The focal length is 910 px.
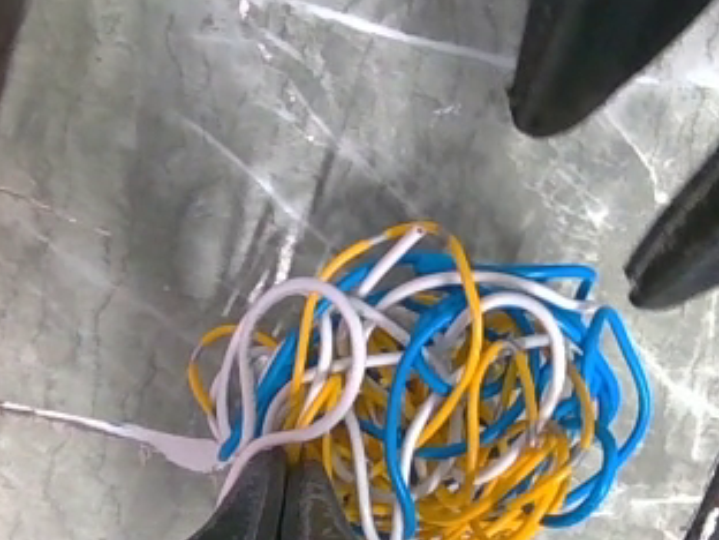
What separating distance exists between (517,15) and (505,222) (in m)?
0.037

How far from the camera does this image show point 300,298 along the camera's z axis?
161 millimetres

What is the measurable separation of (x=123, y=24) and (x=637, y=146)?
0.097 m

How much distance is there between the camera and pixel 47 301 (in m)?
0.153

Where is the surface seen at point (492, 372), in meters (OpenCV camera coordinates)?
(0.020, 0.016, 0.136)

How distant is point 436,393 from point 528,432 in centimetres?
1.5

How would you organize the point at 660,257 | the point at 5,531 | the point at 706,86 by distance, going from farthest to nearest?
the point at 706,86, the point at 5,531, the point at 660,257

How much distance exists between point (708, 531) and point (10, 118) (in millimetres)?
170

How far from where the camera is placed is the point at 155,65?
0.150 m

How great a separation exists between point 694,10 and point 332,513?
8.4cm

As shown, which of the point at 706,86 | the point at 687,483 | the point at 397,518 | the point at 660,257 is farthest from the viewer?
the point at 687,483

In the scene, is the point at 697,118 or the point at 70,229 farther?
the point at 697,118

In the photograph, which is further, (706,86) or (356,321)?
(706,86)

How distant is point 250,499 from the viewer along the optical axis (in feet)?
0.385

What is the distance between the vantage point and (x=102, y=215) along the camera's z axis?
0.501 feet

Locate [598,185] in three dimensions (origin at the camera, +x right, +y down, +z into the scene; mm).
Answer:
(46, -16, 177)

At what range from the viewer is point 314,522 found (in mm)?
109

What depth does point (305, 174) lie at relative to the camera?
0.528ft

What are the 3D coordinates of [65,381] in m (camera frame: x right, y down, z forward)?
(-0.052, 0.020, 0.156)

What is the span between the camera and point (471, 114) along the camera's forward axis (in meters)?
0.167

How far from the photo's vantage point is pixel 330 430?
136 millimetres

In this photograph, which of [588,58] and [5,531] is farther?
[5,531]

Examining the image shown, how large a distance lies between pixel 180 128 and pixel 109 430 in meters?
0.055
